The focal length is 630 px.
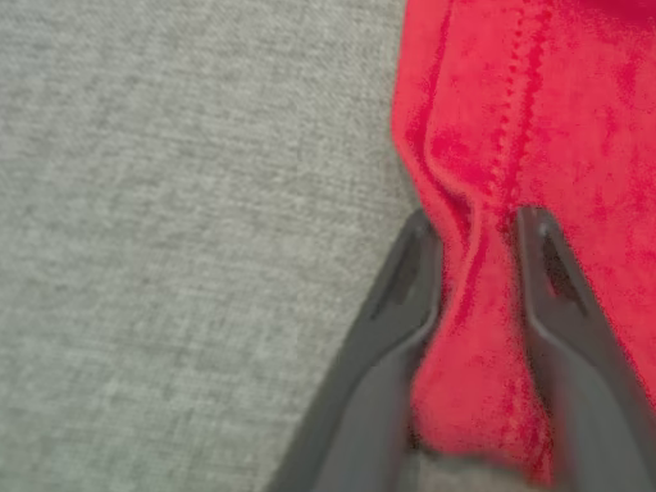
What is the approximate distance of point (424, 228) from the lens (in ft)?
0.287

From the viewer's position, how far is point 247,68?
0.354 ft

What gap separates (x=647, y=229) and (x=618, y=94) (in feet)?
0.086

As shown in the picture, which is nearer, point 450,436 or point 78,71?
point 450,436

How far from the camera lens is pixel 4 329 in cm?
9.2

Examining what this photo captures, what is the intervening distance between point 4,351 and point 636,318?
83 millimetres

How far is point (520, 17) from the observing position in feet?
0.345

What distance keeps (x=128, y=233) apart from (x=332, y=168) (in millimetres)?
30

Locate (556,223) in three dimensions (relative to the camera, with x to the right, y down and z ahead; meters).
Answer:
(0.031, -0.003, 0.082)

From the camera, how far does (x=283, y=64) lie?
107mm

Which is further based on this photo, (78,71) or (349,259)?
(78,71)

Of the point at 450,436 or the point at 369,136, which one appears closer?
the point at 450,436

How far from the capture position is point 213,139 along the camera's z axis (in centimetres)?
10.2

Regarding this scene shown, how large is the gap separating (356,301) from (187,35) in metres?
0.059

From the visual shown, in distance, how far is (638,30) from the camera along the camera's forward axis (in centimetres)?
10.0

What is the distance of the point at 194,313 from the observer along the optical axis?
8.9cm

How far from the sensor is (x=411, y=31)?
10.6 cm

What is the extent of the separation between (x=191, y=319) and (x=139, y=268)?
1.1 centimetres

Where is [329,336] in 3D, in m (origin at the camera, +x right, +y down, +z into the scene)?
(0.001, 0.012, 0.085)

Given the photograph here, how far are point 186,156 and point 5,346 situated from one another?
1.36 inches

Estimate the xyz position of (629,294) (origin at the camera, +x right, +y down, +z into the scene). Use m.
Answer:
(0.041, 0.007, 0.080)
